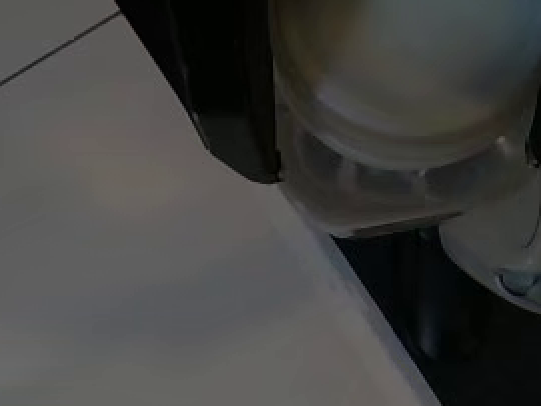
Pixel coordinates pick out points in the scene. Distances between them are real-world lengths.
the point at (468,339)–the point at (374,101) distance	496mm.
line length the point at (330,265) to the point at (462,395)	136mm.
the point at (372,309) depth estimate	581mm.
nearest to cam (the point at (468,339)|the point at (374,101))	The point at (374,101).
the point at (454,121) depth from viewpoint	100mm.
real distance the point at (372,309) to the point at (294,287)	60mm.
